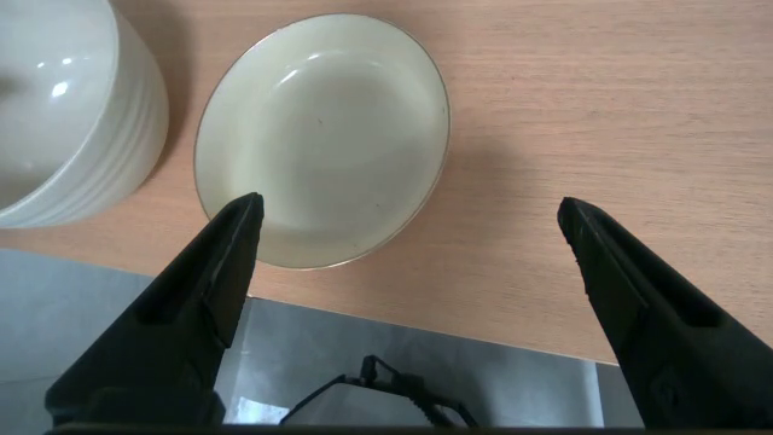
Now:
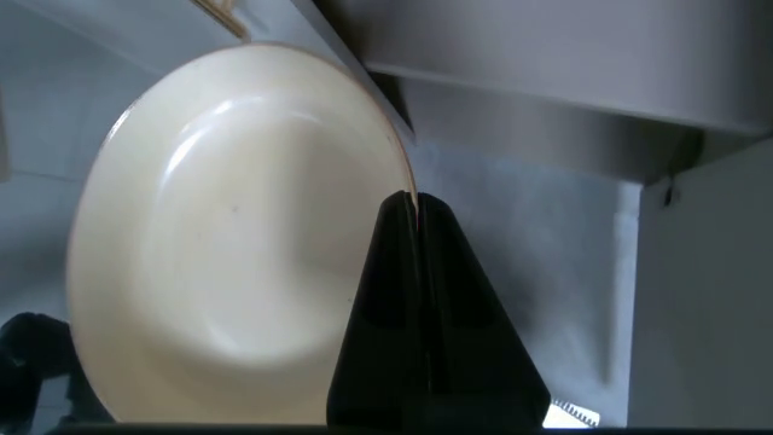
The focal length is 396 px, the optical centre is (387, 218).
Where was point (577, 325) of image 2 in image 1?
out of view
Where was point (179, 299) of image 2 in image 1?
out of view
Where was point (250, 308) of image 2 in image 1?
out of view
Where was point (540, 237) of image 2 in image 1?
[521, 369]
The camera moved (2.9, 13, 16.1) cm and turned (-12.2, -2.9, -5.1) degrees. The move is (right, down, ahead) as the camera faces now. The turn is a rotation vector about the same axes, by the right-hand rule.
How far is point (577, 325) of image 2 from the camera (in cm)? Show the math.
Same point in image 1: out of view, so can't triangulate
Estimated depth ≈ 70.2 cm
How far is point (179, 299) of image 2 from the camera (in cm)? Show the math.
Same point in image 1: out of view, so can't triangulate
Estimated depth ≈ 19.2 cm
